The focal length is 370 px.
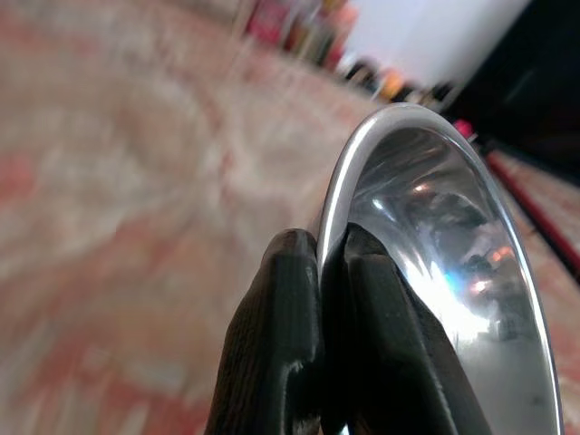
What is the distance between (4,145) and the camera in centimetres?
27.4

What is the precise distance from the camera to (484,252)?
183 millimetres

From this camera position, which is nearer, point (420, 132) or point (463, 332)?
point (420, 132)

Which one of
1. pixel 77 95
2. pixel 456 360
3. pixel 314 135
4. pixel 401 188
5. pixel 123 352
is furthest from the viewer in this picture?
pixel 314 135

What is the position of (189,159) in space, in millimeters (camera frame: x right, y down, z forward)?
(-103, -57, 363)

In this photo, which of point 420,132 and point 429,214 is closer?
point 420,132

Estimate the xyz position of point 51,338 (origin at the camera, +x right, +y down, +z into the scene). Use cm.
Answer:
(-12.8, 6.4, 19.2)

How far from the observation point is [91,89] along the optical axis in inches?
14.93

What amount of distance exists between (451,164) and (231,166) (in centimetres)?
26.1

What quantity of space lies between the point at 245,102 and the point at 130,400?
41.4cm

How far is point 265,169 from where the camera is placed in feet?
1.338

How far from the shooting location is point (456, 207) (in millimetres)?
176

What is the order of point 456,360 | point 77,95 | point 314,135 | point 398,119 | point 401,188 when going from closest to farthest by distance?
point 456,360, point 398,119, point 401,188, point 77,95, point 314,135

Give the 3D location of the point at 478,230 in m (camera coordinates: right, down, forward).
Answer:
(0.091, 0.007, 0.181)

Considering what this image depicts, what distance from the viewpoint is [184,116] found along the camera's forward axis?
416mm

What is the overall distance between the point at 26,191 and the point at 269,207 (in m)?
0.194

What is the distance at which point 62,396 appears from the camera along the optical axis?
0.176 meters

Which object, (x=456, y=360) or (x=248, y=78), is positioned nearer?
(x=456, y=360)

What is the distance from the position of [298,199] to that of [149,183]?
151mm

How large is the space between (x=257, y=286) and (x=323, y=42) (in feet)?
3.998

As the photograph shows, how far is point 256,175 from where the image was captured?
39.3 cm

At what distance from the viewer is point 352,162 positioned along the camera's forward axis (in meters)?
0.096

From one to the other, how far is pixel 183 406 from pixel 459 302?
0.155 m
